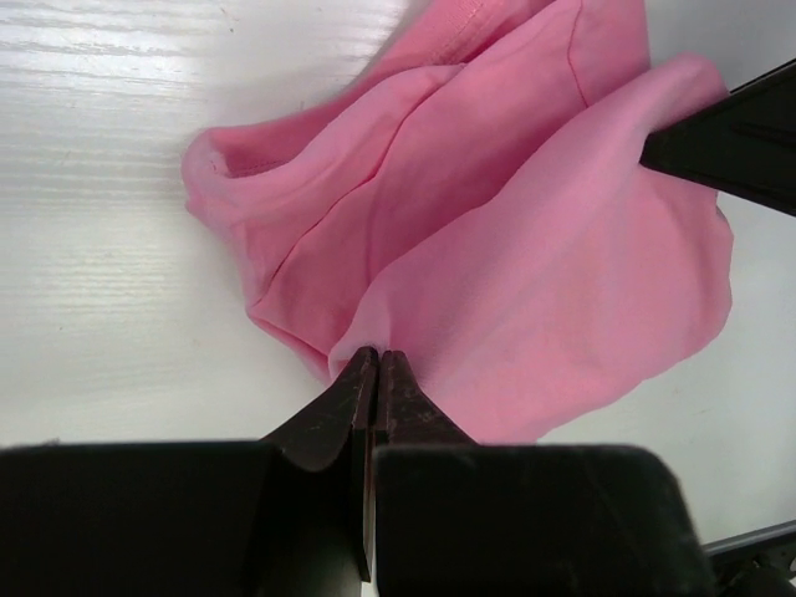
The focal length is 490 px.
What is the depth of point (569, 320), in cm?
24.4
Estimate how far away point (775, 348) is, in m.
0.369
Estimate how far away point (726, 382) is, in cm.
36.8
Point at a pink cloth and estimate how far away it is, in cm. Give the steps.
Pixel: (470, 171)
Endpoints: (281, 339), (723, 87)
Apparent size = √((723 − 281)² + (339 − 87)²) = 509 px
Real size ≈ 21.8 cm
Distance from the camera = focal length × real size ÷ apparent size = 490 × 21.8 ÷ 509 = 21.0 cm
